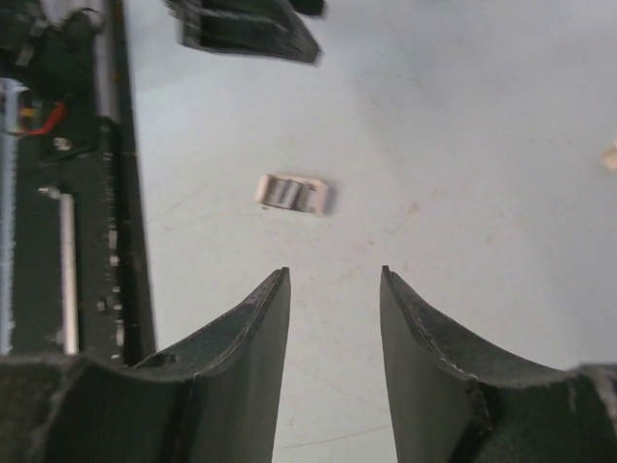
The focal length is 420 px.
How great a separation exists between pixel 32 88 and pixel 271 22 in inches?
14.00

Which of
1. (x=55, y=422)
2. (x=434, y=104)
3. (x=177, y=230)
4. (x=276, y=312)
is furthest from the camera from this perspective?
(x=177, y=230)

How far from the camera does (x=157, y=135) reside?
470 millimetres

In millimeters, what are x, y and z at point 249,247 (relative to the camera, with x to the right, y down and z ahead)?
(-56, 15, 406)

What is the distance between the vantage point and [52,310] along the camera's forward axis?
0.431m

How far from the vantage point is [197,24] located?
253mm

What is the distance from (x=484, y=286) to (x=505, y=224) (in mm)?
60

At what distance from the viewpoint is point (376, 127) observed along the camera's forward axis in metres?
0.411

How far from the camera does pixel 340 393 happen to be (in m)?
0.348

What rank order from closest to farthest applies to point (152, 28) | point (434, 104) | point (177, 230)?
1. point (434, 104)
2. point (177, 230)
3. point (152, 28)

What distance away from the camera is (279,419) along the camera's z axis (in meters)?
0.353

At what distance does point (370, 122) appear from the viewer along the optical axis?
41.4cm

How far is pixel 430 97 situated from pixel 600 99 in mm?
156

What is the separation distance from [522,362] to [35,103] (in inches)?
23.61

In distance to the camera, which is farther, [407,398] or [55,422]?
[407,398]

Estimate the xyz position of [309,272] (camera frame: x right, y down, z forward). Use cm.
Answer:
(0.2, 3.8, 38.4)

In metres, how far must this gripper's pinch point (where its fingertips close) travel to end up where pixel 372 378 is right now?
0.227

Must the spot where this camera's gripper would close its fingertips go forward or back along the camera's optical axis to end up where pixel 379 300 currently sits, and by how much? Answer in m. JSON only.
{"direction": "forward", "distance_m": 0.213}

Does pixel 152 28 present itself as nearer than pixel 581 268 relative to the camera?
No

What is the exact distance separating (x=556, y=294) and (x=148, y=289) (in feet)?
1.230

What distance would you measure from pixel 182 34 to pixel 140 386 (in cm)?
25.8

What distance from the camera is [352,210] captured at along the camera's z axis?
1.284 ft

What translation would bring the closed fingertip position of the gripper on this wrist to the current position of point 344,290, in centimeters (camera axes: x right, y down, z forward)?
(2.4, 3.6, 22.2)

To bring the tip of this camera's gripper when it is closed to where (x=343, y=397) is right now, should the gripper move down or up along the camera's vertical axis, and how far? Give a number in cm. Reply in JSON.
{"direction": "down", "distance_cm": 12.2}

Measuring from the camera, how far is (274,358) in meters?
0.112

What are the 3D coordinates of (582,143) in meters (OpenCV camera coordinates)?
(0.249, -0.080, 0.358)

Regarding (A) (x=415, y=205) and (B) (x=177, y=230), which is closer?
(A) (x=415, y=205)
